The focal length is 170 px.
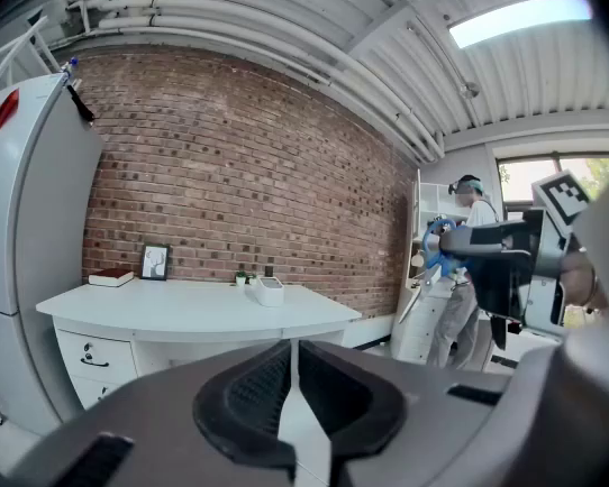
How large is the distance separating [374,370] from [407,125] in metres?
2.571

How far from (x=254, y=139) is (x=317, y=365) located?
4.410 ft

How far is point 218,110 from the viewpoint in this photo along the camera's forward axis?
0.949m

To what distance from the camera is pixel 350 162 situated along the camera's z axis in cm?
157.4

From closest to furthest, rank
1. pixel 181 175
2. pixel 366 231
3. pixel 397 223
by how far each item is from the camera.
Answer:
1. pixel 181 175
2. pixel 366 231
3. pixel 397 223

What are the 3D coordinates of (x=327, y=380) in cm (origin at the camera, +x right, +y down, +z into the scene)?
(1.3, 7.0, 7.1)

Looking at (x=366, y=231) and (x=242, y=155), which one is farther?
(x=366, y=231)

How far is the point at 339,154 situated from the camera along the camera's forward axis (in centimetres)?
150.8

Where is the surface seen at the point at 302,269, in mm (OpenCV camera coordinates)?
(-12, 202, 1281)

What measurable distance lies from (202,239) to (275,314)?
667 mm

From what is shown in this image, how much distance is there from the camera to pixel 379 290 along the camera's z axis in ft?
5.903

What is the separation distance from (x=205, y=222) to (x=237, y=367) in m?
1.055

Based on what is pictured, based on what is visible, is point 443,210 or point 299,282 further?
point 443,210

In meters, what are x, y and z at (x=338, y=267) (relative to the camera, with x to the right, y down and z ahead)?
(0.303, 0.211, 1.471)

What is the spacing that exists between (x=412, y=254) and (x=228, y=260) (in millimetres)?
1816

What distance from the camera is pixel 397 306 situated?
6.672 feet

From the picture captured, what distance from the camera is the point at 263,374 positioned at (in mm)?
67

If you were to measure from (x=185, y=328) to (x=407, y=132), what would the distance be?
2647 millimetres

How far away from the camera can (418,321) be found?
1.267 metres

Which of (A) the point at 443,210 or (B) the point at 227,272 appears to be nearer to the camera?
(B) the point at 227,272

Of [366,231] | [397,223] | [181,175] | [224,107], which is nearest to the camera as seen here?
[181,175]

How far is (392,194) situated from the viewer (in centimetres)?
196.2

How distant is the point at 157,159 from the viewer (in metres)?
0.770
